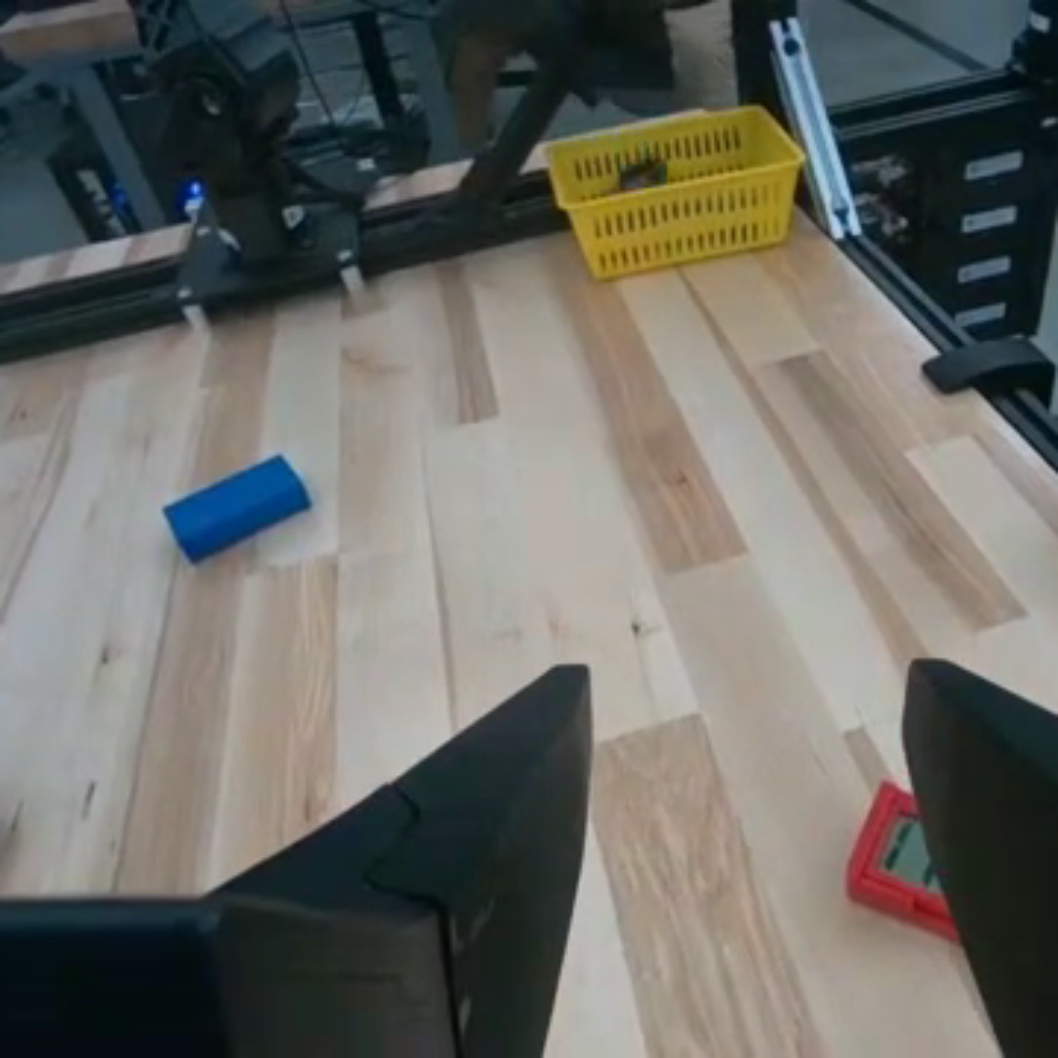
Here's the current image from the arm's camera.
width of the basket in scene: 146 mm
which farther the basket vs the blue block: the basket
Euclidean the basket at (697, 218)–the blue block at (218, 515): 335 mm
